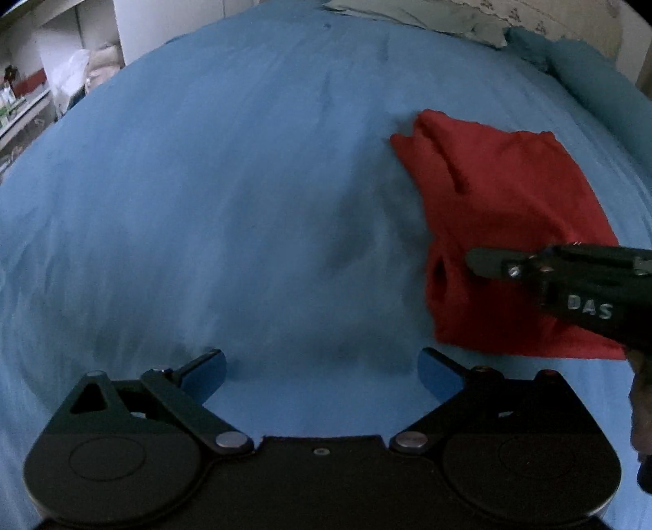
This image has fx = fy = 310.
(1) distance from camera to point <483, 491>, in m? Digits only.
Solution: 0.041
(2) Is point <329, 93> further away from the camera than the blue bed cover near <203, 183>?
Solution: yes
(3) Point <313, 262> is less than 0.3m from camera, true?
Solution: yes
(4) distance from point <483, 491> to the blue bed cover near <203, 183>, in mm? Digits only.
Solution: 254
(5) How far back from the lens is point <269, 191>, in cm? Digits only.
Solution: 22.9
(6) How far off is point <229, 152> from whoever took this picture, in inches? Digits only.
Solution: 10.1
